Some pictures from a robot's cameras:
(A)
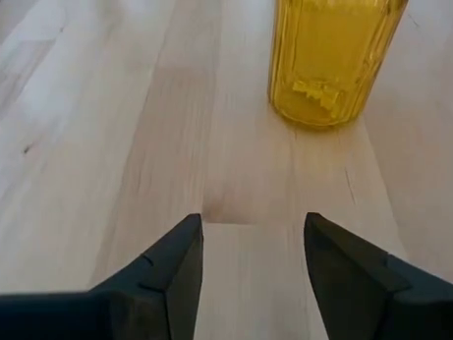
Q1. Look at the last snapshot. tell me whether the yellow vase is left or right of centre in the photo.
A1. right

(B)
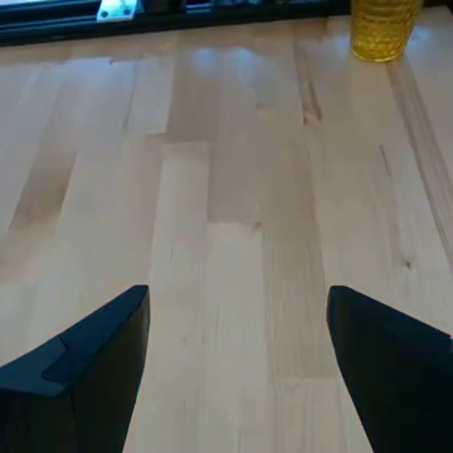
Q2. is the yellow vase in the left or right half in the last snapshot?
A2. right

